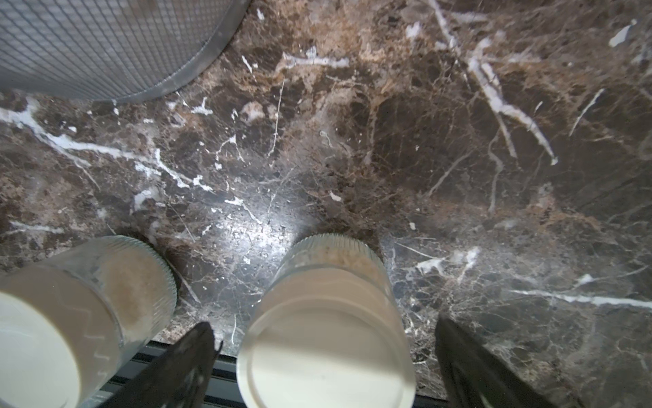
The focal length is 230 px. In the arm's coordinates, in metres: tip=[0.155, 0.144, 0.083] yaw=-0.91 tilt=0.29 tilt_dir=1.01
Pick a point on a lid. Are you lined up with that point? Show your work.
Lid: at (320, 359)
Where the gripper would land: (326, 333)
Error right in the picture ≈ -0.002 m
Error up in the picture ≈ -0.011 m
Picture right, in the arm's axes = (cos(yaw), sin(yaw)) = (cos(-0.91), sin(-0.91)) = (0.614, -0.790)
Picture up, in the arm's axes = (-sin(yaw), cos(yaw)) = (0.790, 0.614)
Move = error right × picture right + error up × picture up = -0.002 × (0.614, -0.790) + (-0.011) × (0.790, 0.614) = (-0.010, -0.005) m
Goal = tip + move = (0.155, 0.144) + (-0.010, -0.005) = (0.145, 0.139) m
Length of the move = √((-0.010)² + (-0.005)²) = 0.011 m
Lined up (within 0.02 m)? 0.011 < 0.02, so yes
